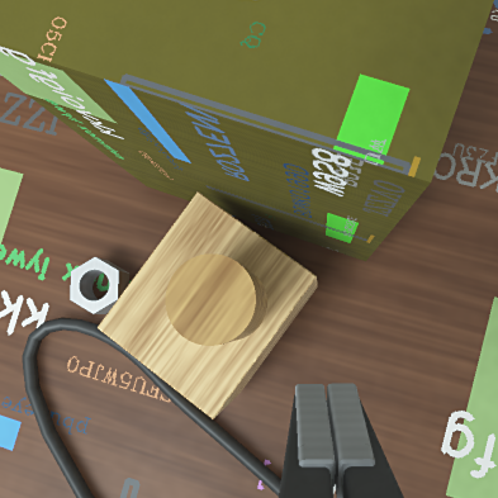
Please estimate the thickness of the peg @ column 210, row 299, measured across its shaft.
3.0 cm
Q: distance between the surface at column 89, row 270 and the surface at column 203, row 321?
11.4 cm
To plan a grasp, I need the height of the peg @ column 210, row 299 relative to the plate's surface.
3.2 cm
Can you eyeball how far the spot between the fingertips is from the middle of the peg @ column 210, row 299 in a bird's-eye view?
4.5 cm
